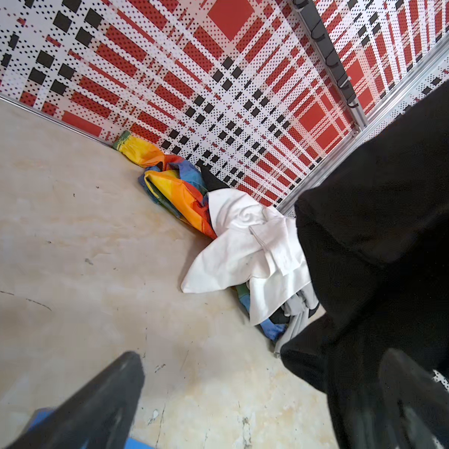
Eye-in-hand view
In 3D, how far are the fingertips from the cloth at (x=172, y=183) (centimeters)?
42.8 centimeters.

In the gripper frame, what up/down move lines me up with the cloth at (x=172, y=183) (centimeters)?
Down: 6.2 centimeters.

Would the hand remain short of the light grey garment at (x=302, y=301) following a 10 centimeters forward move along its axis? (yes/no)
Yes.

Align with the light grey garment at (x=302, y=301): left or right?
Right.

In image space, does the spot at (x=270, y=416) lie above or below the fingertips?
Below.

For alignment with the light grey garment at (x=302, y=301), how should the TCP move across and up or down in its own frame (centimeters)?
Right: 7.9 centimeters, down: 23.5 centimeters.

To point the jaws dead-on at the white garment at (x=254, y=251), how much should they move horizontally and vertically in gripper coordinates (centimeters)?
Left: 0.5 centimeters, down: 16.8 centimeters.

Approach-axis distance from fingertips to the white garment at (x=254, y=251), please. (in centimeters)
33.7 centimeters.

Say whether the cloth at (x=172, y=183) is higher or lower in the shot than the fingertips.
Higher.

